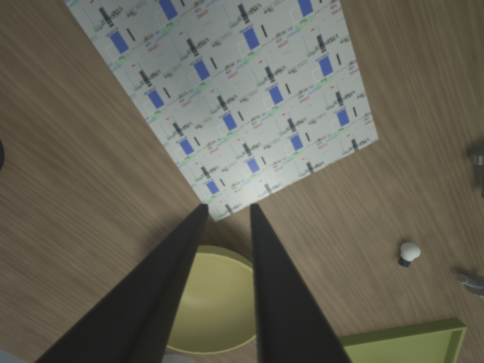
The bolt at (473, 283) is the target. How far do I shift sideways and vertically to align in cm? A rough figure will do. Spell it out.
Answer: thirty-three centimetres right, sixteen centimetres down
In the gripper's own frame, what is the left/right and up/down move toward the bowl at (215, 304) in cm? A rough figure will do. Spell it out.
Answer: three centimetres left, twenty centimetres down
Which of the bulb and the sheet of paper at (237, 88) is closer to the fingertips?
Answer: the sheet of paper
